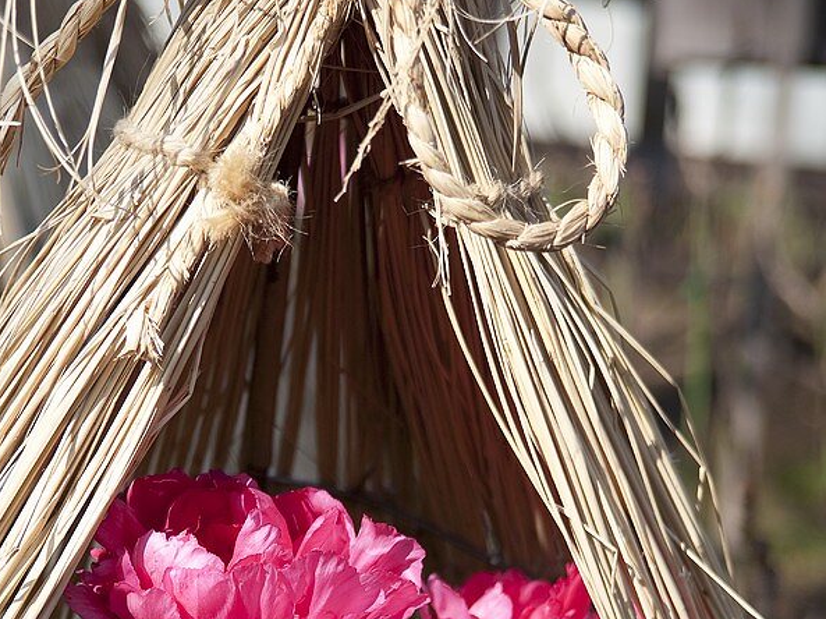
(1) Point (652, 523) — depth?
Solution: approx. 0.917m
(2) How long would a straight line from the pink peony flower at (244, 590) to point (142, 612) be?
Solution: approx. 0.048m
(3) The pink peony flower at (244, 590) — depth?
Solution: approx. 0.856m
